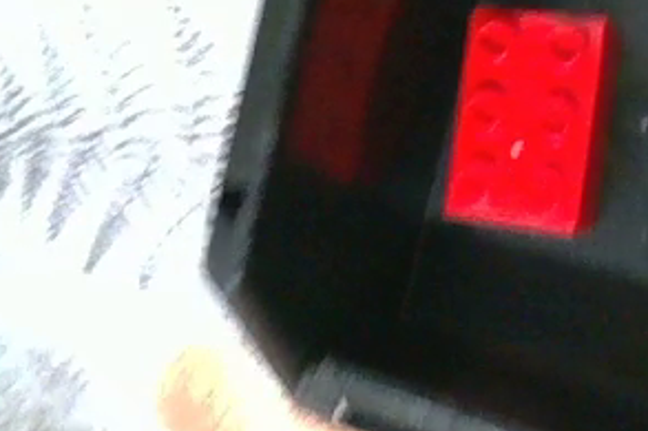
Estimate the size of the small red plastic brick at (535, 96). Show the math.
Physical span ≈ 4.9 cm
Opposite edges: (518, 227), (546, 12)
Span in the image = √((546 - 518)² + (227 - 12)²) = 217 px
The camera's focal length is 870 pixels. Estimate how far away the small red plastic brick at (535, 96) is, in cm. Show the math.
Depth = focal length × physical span / span in the image = 870 × 4.9 / 217 = 19.6 cm
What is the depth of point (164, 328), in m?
0.266
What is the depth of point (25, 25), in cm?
28.2
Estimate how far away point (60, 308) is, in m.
0.282
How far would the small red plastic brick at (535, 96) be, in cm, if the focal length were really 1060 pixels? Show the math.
Depth = focal length × physical span / span in the image = 1060 × 4.9 / 217 = 23.9 cm
